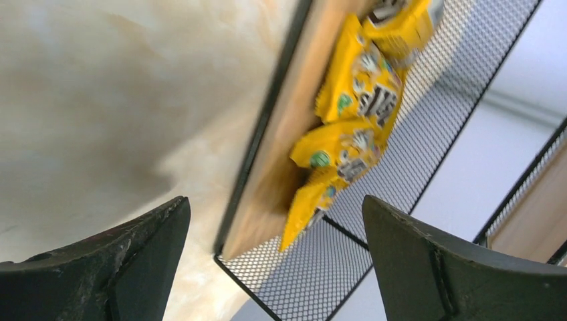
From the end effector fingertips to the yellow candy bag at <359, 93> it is 4 in.
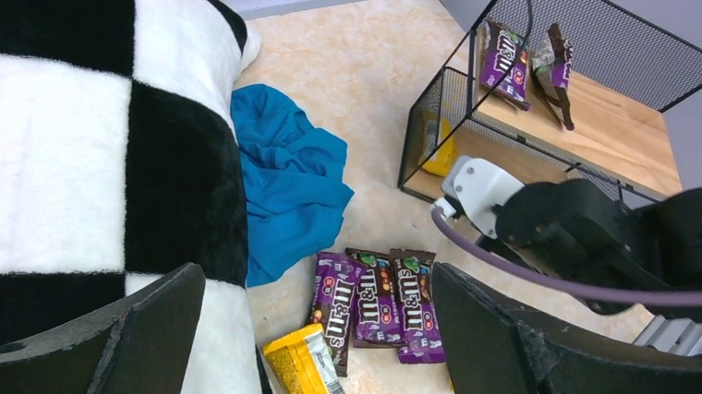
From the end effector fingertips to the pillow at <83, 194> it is 7 in.
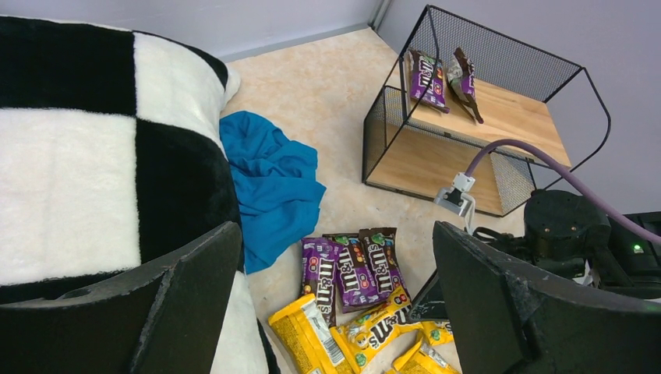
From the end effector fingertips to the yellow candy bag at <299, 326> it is 12 in.
